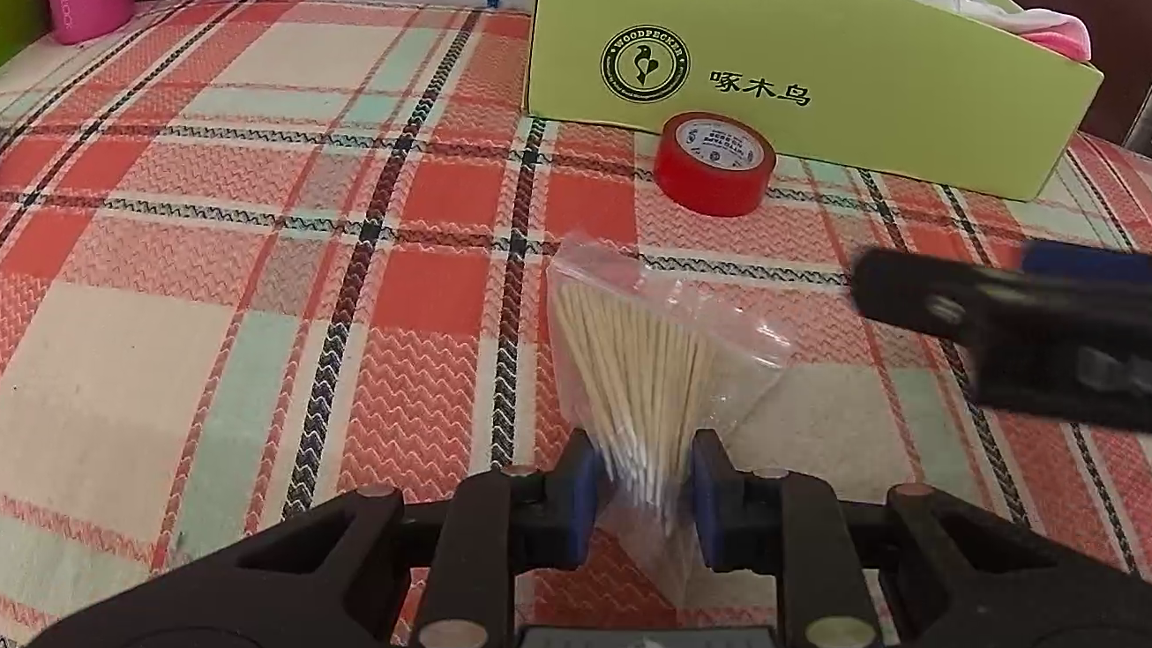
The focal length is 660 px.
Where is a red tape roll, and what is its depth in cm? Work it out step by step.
Position in the image: (714, 164)
Endpoints: (657, 148), (769, 183)
Size in the image = √((769 - 657)² + (183 - 148)²) = 117 px
True size ≈ 4.5 cm
Distance from the camera = focal length · true size / size in the image = 660 · 4.5 / 117 = 25.4 cm
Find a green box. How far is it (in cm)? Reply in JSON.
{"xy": [829, 78], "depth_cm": 26.6}
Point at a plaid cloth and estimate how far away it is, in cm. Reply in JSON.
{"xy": [213, 237], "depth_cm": 18.7}
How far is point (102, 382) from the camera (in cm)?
13.9
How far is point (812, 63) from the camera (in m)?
0.260
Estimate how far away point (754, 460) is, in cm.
17.4
